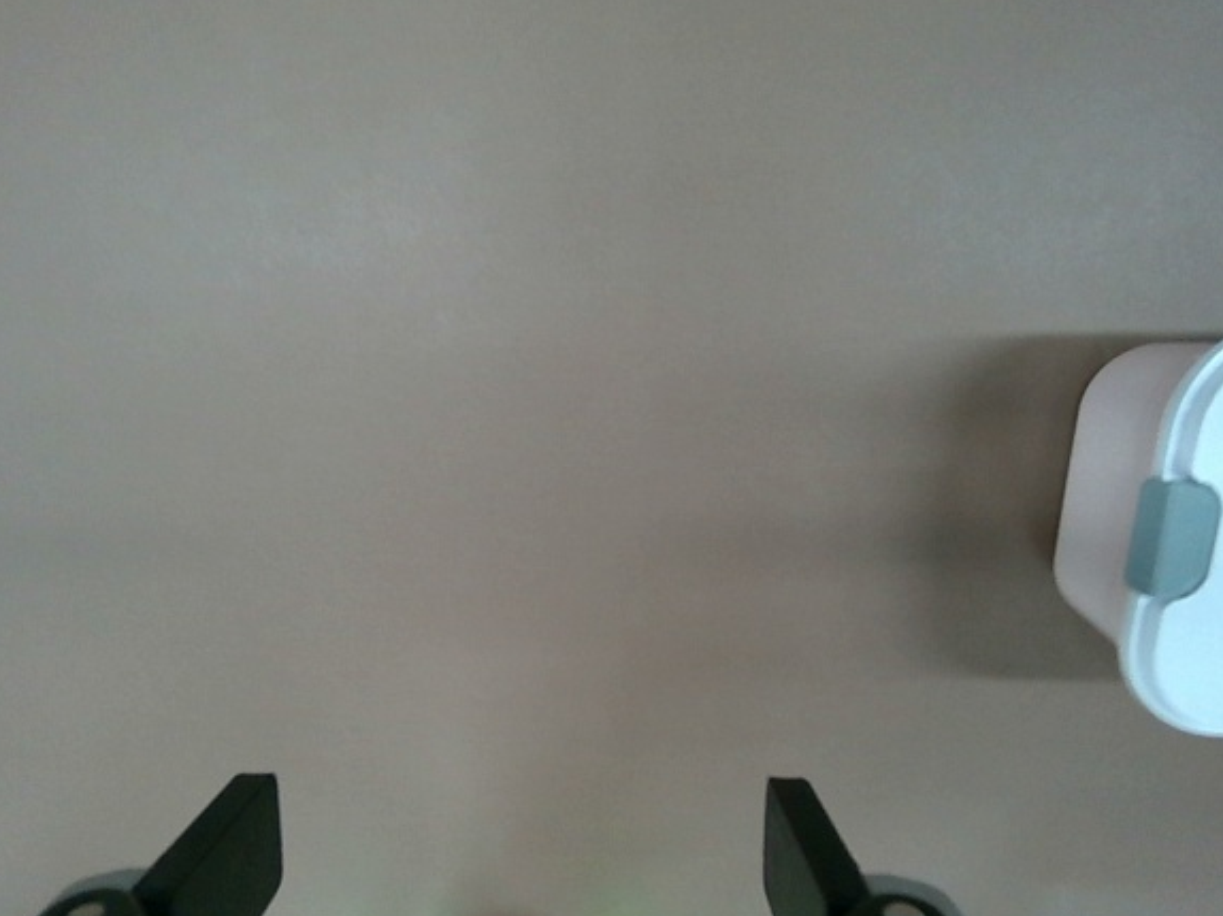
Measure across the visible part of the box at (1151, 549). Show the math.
Real size ≈ 22.5 cm
Edge pixels: (1151, 346), (1151, 710)
Size in the image = 710 - 346 = 364 px
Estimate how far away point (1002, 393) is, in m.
0.579
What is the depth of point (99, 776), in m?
0.687
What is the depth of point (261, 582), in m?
0.638
